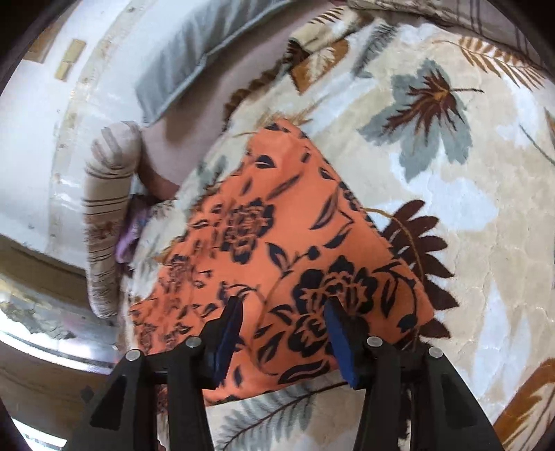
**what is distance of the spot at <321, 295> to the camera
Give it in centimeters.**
14.2 cm, roughly.

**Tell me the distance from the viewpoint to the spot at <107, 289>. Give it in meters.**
0.562 m or so.

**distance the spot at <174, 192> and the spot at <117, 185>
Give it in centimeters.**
Estimated: 16.4 cm.

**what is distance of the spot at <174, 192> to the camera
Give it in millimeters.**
It's roughly 510 mm from the lens.

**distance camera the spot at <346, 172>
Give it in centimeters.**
Estimated at 18.4 cm.

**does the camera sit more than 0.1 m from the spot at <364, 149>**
Yes.

